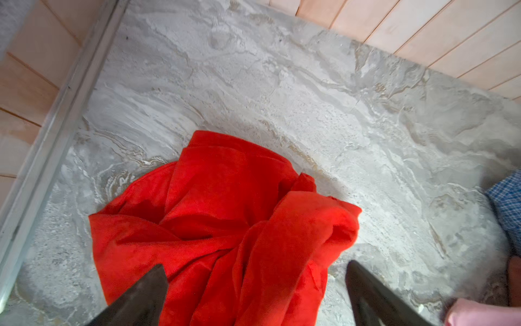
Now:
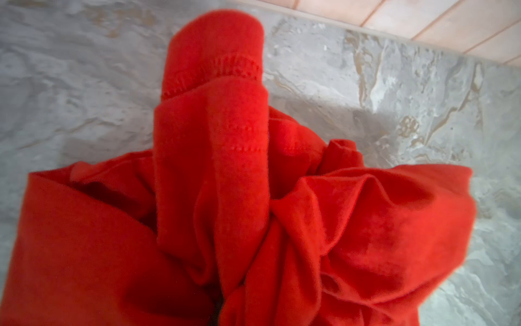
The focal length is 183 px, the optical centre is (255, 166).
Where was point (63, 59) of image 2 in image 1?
[242, 29]
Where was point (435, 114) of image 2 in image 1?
[396, 86]
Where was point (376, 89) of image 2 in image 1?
[364, 67]
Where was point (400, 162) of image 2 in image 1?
[372, 102]
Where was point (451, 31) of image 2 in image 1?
[412, 50]
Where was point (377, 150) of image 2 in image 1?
[361, 93]
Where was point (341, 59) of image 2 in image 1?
[348, 51]
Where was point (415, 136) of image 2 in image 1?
[383, 93]
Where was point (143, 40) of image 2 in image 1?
[268, 28]
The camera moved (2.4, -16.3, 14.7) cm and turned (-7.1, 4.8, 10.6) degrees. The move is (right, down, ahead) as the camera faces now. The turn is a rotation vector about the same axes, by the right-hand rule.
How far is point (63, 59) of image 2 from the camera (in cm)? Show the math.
In image 1: (242, 29)
Lens distortion: small, but non-square pixels can throw off triangulation
Estimated depth ≈ 9.9 cm
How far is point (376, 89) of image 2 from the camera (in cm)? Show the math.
In image 1: (364, 67)
Lens distortion: small, but non-square pixels can throw off triangulation
Estimated depth ≈ 14.9 cm
